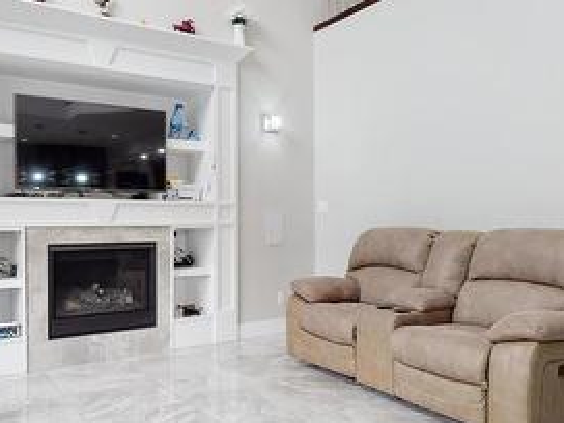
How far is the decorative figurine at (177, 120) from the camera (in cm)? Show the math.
Endpoints: (178, 101), (176, 138)
True span ≈ 31.7 cm
Span in the image = √((178 − 176)² + (138 − 101)²) = 37 px
Focal length ≈ 520 px
Distance = focal length × true span ÷ span in the image = 520 × 31.7 ÷ 37 = 445.5 cm
